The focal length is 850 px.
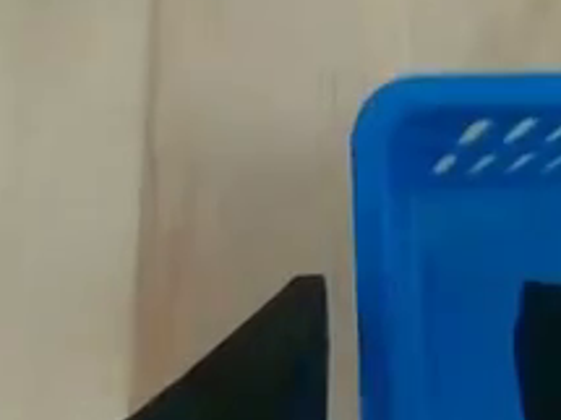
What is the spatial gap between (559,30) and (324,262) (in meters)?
0.068

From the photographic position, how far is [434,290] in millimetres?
167

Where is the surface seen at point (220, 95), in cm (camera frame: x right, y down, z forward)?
(-1.2, -2.3, 17.0)

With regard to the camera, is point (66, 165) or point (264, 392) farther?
point (66, 165)

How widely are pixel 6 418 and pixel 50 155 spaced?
2.02 inches

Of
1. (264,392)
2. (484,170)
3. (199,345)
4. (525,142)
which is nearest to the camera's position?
(264,392)

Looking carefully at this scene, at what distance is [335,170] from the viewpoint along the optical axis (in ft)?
0.558

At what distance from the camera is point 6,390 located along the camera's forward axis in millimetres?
170

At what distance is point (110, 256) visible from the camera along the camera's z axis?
0.170 metres

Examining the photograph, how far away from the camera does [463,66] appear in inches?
6.68

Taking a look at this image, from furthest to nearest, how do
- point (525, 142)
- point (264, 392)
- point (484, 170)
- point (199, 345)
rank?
point (199, 345), point (484, 170), point (525, 142), point (264, 392)

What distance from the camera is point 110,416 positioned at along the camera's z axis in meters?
0.170

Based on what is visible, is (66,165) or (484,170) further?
(66,165)

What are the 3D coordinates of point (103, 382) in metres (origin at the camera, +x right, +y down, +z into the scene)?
(-0.034, 0.033, 0.170)

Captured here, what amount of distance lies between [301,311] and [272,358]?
1.3 cm

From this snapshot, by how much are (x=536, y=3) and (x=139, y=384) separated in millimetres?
111

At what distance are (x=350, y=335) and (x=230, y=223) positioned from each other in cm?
3.3

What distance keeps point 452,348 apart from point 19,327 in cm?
8.4

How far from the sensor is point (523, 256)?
0.166 meters

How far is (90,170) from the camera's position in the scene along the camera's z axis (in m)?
0.170

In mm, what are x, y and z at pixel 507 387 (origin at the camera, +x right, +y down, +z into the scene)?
(45, 35, 167)

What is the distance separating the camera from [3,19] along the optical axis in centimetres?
17.1

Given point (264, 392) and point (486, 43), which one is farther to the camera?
point (486, 43)
